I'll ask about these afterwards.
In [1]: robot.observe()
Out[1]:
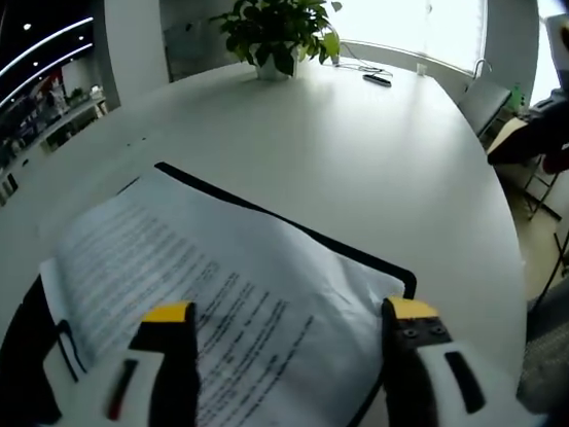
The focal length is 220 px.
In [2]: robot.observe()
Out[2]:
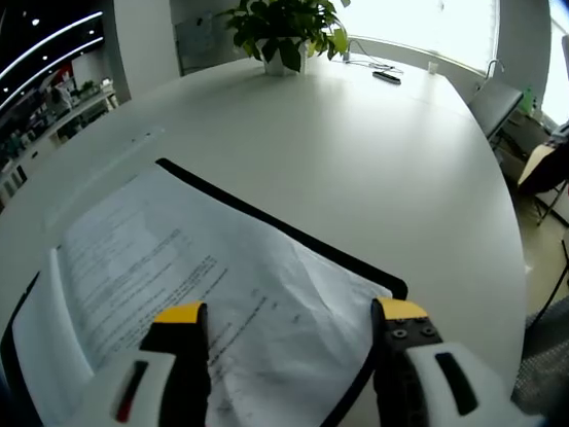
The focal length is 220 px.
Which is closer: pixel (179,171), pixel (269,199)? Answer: Pixel (269,199)
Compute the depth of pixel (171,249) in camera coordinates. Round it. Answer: Approximately 15 centimeters
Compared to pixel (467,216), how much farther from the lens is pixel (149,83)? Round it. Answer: Approximately 170 centimeters
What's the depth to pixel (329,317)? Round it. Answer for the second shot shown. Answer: Approximately 11 centimeters
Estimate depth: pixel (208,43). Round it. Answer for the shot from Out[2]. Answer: Approximately 214 centimeters
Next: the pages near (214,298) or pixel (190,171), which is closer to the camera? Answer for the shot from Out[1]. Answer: The pages near (214,298)
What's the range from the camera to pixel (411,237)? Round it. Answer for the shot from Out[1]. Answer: Approximately 16 centimeters
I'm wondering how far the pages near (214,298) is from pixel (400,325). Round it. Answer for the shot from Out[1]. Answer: Approximately 11 centimeters
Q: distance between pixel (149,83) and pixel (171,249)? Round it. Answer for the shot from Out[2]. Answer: Approximately 278 centimeters
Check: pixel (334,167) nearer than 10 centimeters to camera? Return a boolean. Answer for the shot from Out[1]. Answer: False
